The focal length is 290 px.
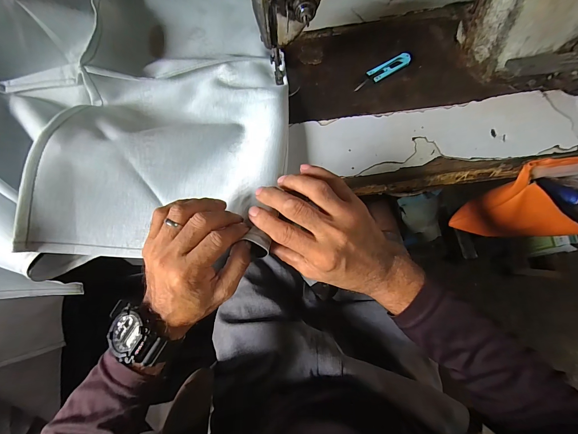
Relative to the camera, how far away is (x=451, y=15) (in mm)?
485

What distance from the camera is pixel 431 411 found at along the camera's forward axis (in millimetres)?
409

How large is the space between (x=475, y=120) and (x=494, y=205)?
140mm

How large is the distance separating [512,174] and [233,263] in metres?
0.392

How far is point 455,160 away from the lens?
37.4cm

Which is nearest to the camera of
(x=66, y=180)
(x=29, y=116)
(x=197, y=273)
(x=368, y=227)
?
(x=197, y=273)

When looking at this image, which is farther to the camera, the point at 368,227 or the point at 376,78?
the point at 376,78

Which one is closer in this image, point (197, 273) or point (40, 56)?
point (197, 273)

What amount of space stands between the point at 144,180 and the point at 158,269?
15.0 cm

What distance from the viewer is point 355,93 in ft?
1.423

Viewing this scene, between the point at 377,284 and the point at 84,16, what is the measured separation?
630mm

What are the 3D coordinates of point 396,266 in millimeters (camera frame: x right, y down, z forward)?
(112, 51, 301)

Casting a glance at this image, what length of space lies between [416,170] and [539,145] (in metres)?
0.164

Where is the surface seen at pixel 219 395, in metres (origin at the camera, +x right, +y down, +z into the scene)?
(-0.109, 0.280, 0.454)

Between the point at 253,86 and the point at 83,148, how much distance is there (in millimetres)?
244

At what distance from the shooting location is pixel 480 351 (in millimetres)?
284

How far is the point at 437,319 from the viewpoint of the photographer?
11.52 inches

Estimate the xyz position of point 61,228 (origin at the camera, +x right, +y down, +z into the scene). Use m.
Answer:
(-0.261, 0.013, 0.333)

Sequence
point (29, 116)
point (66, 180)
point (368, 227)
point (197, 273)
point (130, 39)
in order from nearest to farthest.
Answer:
point (197, 273) → point (368, 227) → point (66, 180) → point (29, 116) → point (130, 39)

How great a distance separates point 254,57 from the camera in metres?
0.454

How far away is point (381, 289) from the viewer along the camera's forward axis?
30.1 cm

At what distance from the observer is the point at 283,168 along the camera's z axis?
0.356 metres

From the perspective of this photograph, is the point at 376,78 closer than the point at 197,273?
No
